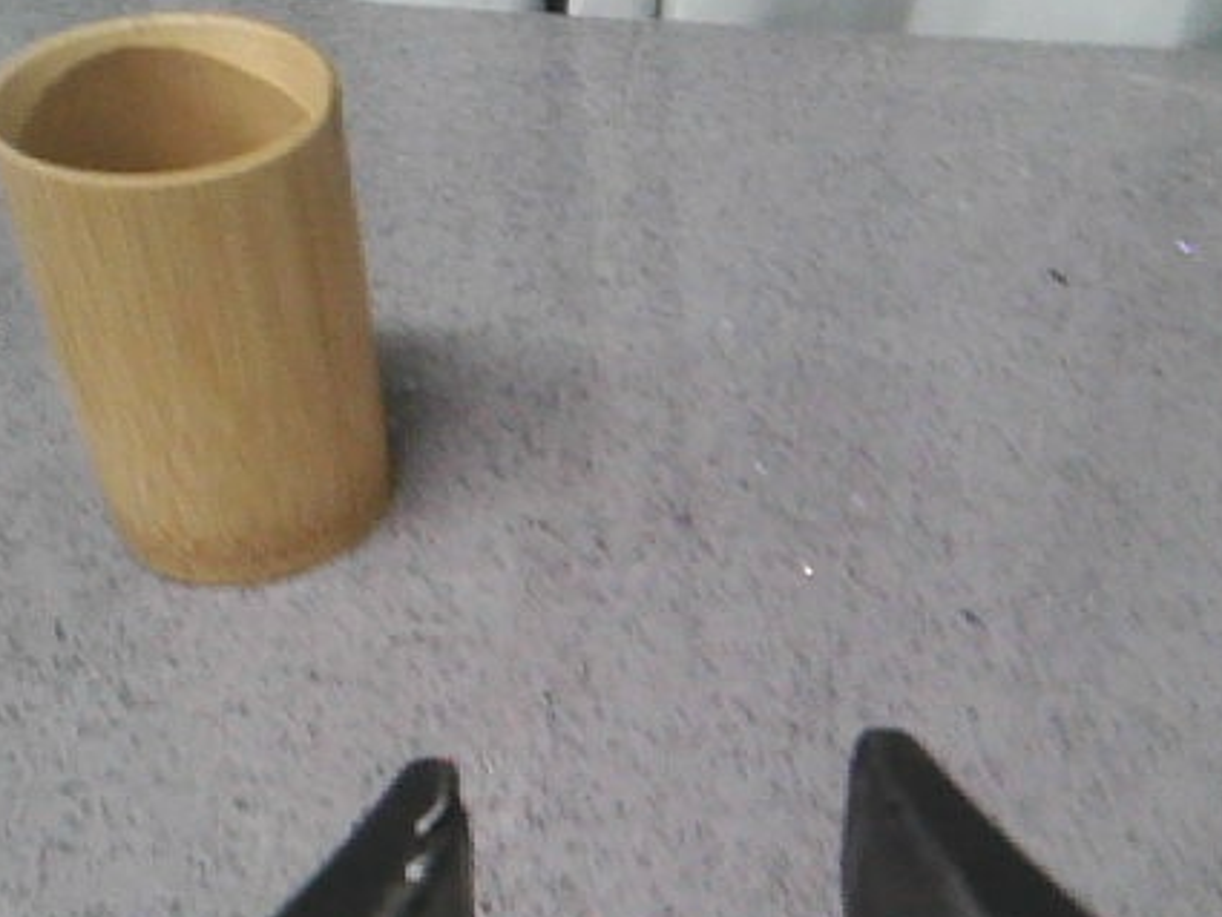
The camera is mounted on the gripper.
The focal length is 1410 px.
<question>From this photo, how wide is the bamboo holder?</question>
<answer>72 mm</answer>
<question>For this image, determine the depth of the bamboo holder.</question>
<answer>296 mm</answer>
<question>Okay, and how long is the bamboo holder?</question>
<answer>143 mm</answer>
